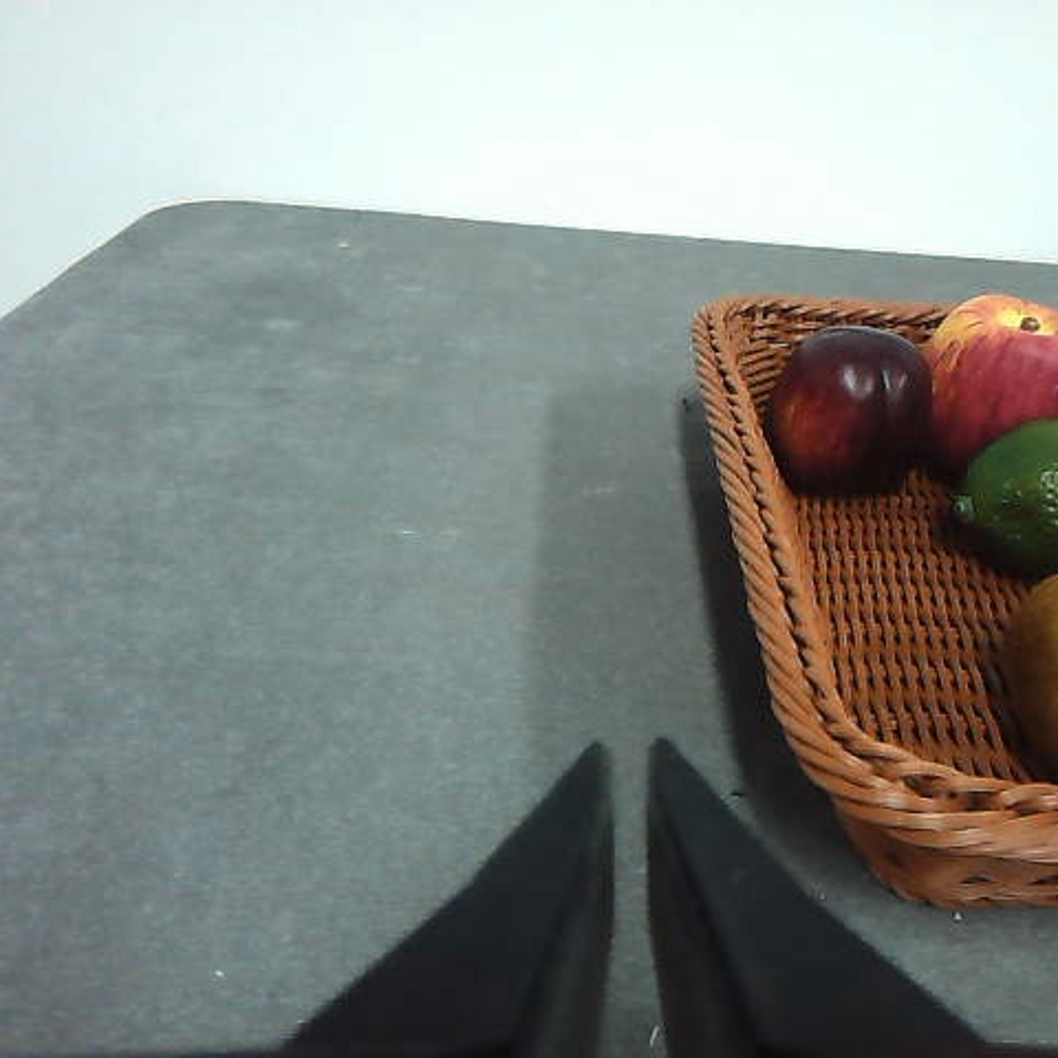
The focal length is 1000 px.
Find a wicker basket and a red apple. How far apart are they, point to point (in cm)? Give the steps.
Wicker basket: at (882, 616), depth: about 33.3 cm
Red apple: at (847, 406), depth: about 36.6 cm
Gap in the image plane: about 7.4 cm
Depth gap = 36.6 - 33.3 = 3.3 cm
Total distance = sqrt(gap in the image plane^2 + depth gap^2) = sqrt(7.4^2 + 3.3^2) = 8.1 cm
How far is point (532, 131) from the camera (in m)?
0.667
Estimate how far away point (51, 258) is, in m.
0.692
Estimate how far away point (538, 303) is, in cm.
57.6
